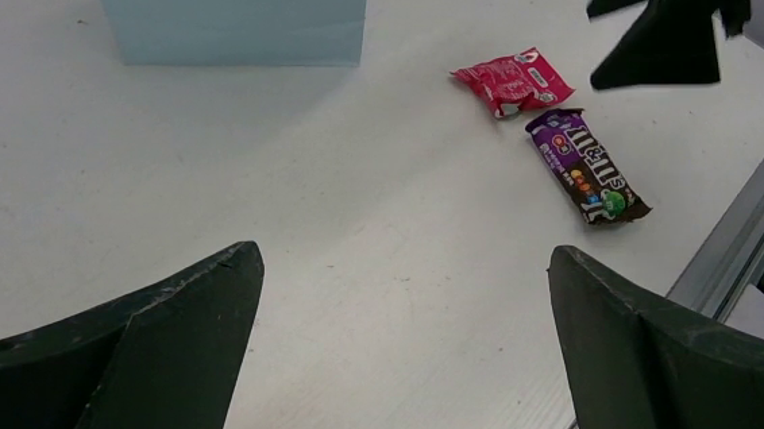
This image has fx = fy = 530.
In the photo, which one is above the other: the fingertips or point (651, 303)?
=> the fingertips
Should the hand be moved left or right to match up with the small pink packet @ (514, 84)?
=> right
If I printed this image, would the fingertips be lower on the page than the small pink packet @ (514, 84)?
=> yes
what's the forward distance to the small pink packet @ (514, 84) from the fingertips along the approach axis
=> approximately 12.7 in
